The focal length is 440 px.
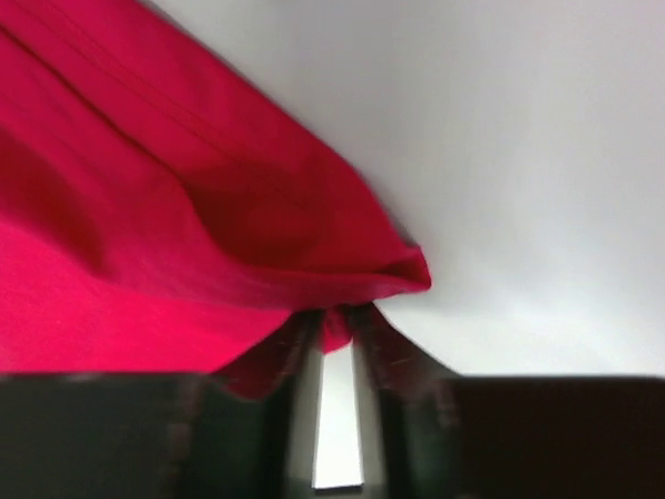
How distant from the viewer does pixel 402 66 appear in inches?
3.48

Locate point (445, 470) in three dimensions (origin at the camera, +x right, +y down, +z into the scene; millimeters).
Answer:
(9, 18, 34)

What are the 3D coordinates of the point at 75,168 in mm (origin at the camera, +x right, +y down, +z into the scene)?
(-70, -22, 119)

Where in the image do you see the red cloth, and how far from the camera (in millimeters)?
(146, 235), 127 millimeters

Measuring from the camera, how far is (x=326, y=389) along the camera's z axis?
0.194 meters

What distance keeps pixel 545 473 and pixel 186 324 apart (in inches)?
6.32

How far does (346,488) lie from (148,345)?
187 mm

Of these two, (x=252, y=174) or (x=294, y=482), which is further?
(x=252, y=174)

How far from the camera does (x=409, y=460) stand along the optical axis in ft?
0.160

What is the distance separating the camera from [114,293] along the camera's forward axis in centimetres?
16.4

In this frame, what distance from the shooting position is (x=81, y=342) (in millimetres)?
197

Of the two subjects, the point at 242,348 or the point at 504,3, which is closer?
the point at 504,3

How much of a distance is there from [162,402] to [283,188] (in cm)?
8.7

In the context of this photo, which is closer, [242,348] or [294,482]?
[294,482]

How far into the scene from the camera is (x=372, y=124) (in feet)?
0.324

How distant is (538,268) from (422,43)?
0.228ft

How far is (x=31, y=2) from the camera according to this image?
0.093m

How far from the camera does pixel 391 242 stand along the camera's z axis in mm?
121
